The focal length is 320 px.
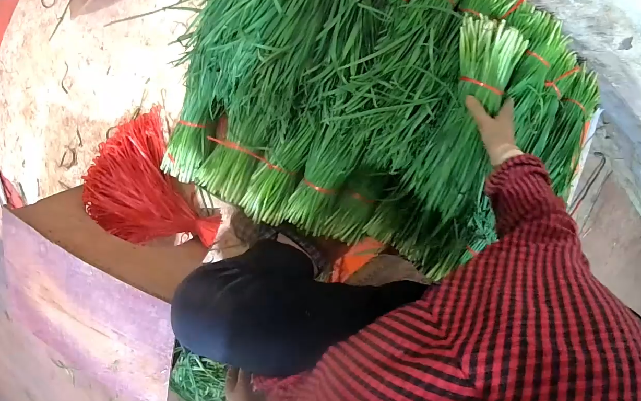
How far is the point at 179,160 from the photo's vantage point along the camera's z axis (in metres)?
0.628

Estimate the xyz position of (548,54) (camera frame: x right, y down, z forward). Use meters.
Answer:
(0.493, -0.300, 0.505)

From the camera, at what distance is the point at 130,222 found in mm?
664

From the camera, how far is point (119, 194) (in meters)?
0.628

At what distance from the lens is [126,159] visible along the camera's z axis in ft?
2.066

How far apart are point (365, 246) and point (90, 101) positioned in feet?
2.748

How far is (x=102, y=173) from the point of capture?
0.608 m

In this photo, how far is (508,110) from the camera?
0.479 meters

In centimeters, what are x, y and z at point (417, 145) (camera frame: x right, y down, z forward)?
(18.0, -10.1, 57.1)

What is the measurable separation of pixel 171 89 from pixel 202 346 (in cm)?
58.2

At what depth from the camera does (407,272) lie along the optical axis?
0.552 m

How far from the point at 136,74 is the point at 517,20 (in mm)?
874

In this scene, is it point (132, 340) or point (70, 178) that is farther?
point (70, 178)

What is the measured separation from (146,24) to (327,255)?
2.357 feet

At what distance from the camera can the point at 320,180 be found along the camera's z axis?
64.0cm

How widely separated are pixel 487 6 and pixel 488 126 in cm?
27.9

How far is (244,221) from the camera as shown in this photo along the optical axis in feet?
2.317

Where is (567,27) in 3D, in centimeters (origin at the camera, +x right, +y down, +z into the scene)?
(57.0, -37.9, 48.5)

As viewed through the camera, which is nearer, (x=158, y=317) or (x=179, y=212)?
(x=158, y=317)

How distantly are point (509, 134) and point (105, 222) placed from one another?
886 mm
